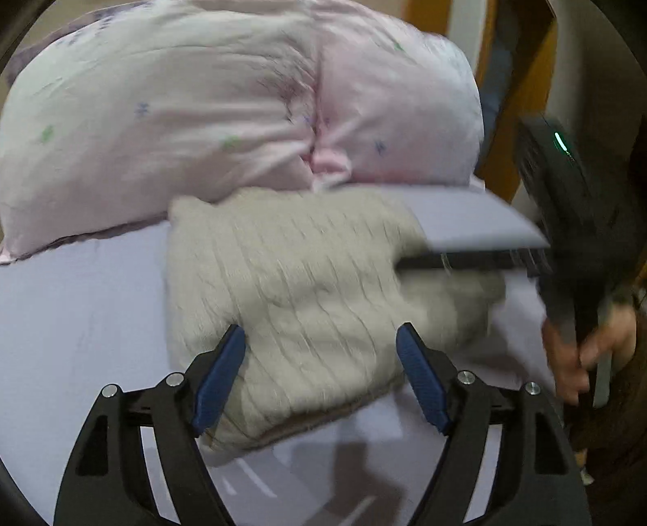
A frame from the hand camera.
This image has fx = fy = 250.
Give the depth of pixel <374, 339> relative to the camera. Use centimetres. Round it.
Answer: 14 centimeters
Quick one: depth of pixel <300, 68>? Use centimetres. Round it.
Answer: 30 centimeters
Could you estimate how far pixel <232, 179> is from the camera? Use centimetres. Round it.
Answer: 30 centimeters
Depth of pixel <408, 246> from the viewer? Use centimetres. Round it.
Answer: 19 centimeters
